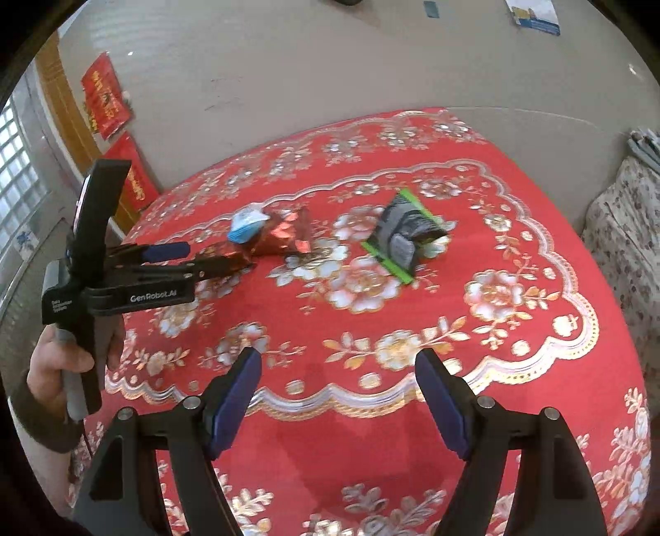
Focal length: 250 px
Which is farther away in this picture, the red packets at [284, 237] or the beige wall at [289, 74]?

the beige wall

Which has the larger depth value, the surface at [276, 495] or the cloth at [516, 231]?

the cloth at [516, 231]

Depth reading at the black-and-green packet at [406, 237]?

17.9 cm

